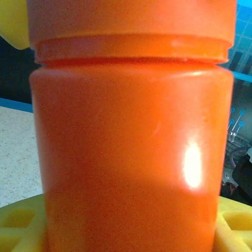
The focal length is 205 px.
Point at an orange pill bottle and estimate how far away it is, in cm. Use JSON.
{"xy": [132, 157], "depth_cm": 4.7}
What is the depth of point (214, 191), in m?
0.056
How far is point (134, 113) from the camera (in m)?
0.045
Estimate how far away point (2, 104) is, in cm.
63.2
